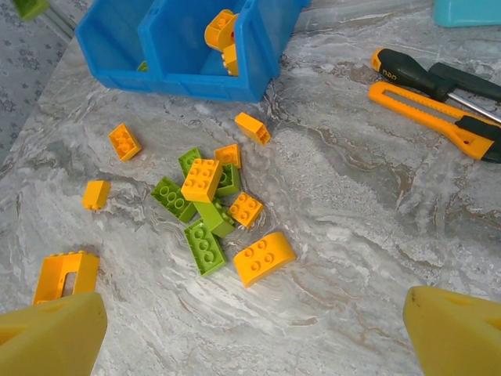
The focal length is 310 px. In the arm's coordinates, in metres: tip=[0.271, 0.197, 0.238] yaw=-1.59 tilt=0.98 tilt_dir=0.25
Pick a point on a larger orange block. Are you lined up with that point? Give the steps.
Larger orange block: at (65, 272)
Spot straight below the gripper: (345, 331)
Offset right in the picture ≈ -0.363 m
Offset up in the picture ≈ 0.085 m
Picture right, in the arm's axes = (cos(yaw), sin(yaw)) = (cos(-1.59), sin(-1.59)) = (-0.019, -1.000)
Picture up, in the arm's axes = (-sin(yaw), cos(yaw)) = (1.000, -0.019)
Move = offset right · picture right + offset up · picture up = -0.363 · (-0.019, -1.000) + 0.085 · (1.000, -0.019) = (0.092, 0.361) m
Goal = tip + move = (0.271, 0.197) + (0.092, 0.361) = (0.363, 0.558) m
Length of the move = √(0.092² + 0.361²) = 0.373 m
Lined up (within 0.02 m)? 0.373 ≥ 0.02, so no
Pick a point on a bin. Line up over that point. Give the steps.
Bin: at (188, 77)
Spot straight below the gripper: (345, 331)
Offset right in the picture ≈ -0.149 m
Offset up in the picture ≈ 0.312 m
Picture right, in the arm's axes = (cos(yaw), sin(yaw)) = (cos(-1.59), sin(-1.59)) = (-0.019, -1.000)
Picture up, in the arm's axes = (-sin(yaw), cos(yaw)) = (1.000, -0.019)
Move = offset right · picture right + offset up · picture up = -0.149 · (-0.019, -1.000) + 0.312 · (1.000, -0.019) = (0.315, 0.143) m
Goal = tip + move = (0.271, 0.197) + (0.315, 0.143) = (0.586, 0.340) m
Length of the move = √(0.315² + 0.143²) = 0.346 m
Already lined up (within 0.02 m)? 0.346 ≥ 0.02, so no
